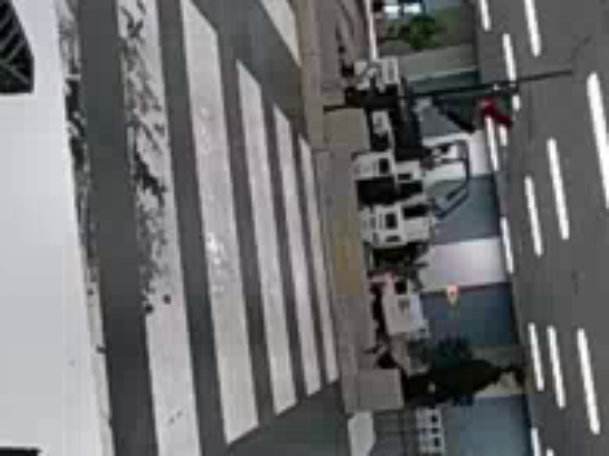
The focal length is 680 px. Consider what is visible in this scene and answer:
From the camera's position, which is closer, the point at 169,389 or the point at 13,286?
the point at 13,286

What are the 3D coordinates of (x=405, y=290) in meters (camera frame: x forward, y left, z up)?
(9.470, -1.400, -0.880)

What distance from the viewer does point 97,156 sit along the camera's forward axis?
229.5cm

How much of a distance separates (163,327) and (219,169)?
1232 mm

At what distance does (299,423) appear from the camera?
14.981ft

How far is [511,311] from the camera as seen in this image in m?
13.518

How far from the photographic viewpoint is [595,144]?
659.5 cm

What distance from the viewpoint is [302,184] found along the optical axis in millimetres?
5958

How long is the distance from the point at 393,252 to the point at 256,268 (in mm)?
6508

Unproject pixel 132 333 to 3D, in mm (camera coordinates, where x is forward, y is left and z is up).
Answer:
(2332, 606, -372)

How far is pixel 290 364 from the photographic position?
4.545 m

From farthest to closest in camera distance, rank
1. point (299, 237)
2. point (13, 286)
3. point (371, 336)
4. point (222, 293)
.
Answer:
point (371, 336) > point (299, 237) > point (222, 293) > point (13, 286)

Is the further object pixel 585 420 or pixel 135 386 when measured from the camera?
pixel 585 420

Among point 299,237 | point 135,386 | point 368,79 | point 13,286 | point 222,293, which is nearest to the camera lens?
point 13,286

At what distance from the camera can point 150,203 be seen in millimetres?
2670

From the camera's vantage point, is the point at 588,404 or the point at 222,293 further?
the point at 588,404

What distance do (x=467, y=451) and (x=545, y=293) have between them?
15.717 ft

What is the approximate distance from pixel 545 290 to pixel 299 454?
7223 mm

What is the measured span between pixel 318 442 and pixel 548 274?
6.250 meters

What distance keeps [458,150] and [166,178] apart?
34.576 feet

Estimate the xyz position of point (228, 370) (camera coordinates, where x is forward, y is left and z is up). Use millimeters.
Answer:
(3266, 376, -703)

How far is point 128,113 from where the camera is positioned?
2601 mm

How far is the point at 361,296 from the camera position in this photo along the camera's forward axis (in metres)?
7.668
